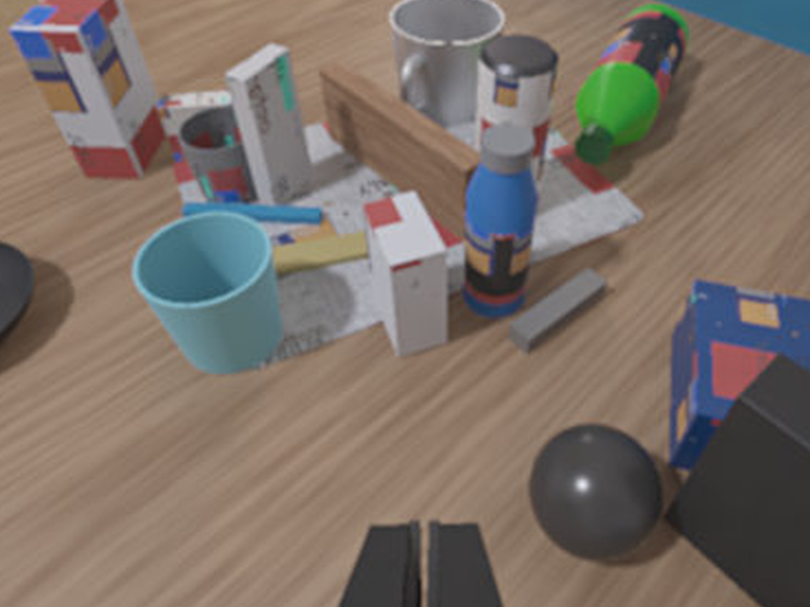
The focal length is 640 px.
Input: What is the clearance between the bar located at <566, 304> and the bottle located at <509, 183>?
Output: 1.2 centimetres
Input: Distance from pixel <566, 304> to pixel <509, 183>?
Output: 11.0 centimetres
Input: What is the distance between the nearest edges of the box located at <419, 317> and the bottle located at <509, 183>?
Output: 2.5 centimetres
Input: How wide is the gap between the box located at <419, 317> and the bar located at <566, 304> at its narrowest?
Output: 4.2 centimetres
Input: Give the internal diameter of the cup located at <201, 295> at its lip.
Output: 7.3 centimetres
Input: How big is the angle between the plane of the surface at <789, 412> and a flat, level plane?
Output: 1°
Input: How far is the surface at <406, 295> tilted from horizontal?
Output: 90°
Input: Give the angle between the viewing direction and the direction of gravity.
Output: 40°
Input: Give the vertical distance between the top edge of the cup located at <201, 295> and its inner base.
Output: 6.9 centimetres
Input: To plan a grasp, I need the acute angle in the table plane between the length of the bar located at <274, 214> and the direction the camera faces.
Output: 81°
